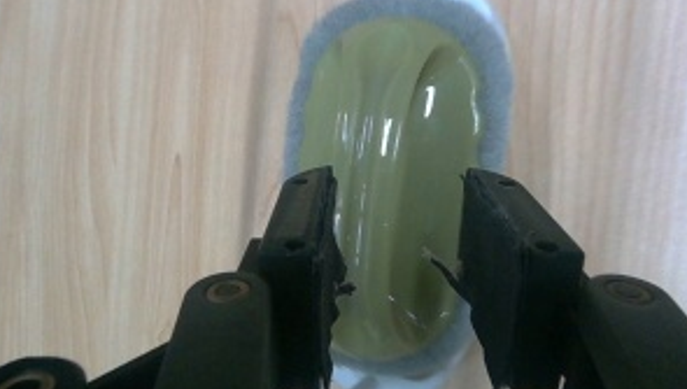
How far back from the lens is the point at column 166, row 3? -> 272 mm
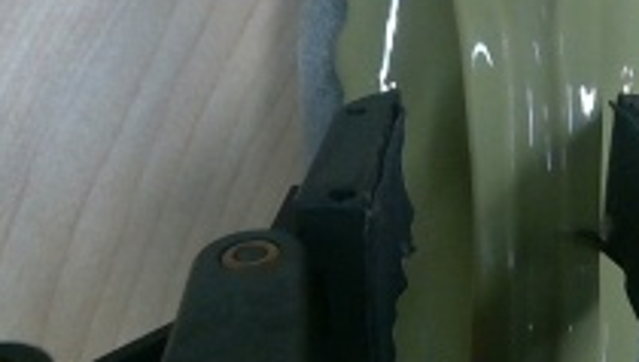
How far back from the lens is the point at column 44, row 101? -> 161 mm
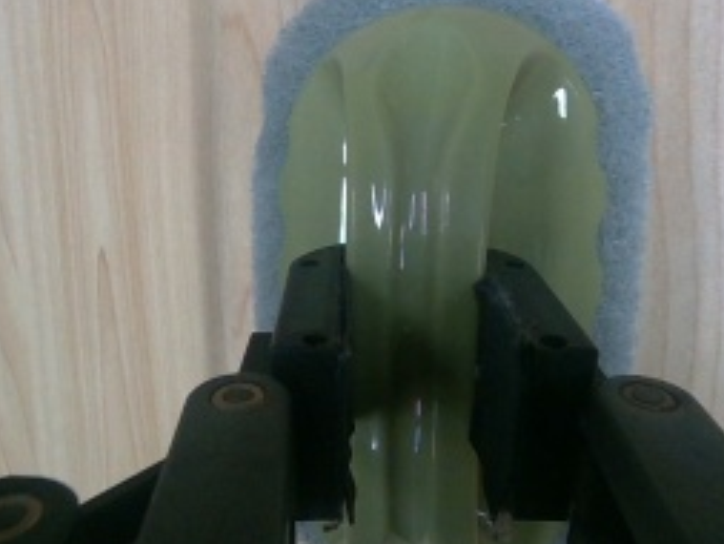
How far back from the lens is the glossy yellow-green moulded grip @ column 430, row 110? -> 96 mm
